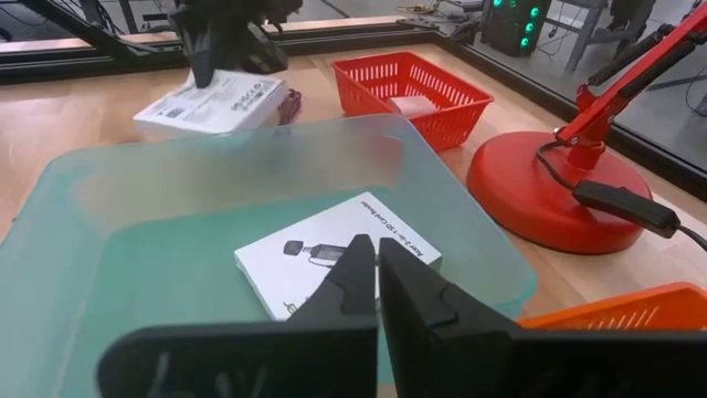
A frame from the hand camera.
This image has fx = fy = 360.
1. Now determine: point [677, 49] or point [118, 302], which is farther from the camera?
point [677, 49]
2. Between point [641, 219] and point [584, 35], which is further from where the shot was taken?
point [584, 35]
3. Please tell me the depth of point [231, 248] as seen from the camera.
about 27.3cm
